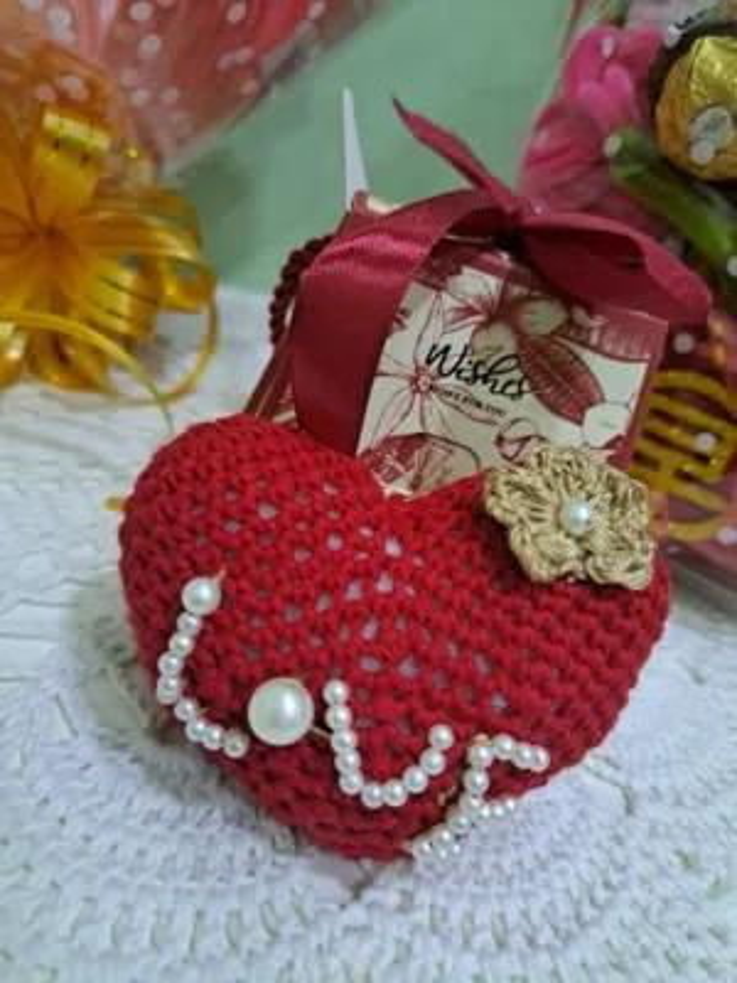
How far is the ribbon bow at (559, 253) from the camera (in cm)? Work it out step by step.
Edge pixels: (398, 114), (701, 280)
Physical size ≈ 9.0 cm
Size in pixels = √((701 - 398)² + (280 - 114)²) = 345 px
Focal length ≈ 680 px
Distance from the camera = focal length × physical size / size in pixels = 680 × 9.0 / 345 = 17.7 cm
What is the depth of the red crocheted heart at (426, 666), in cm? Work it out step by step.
Edge pixels: (126, 613), (667, 613)
Physical size ≈ 13.2 cm
Size in pixels = 667 - 126 = 541 px
Distance from the camera = focal length × physical size / size in pixels = 680 × 13.2 / 541 = 16.6 cm
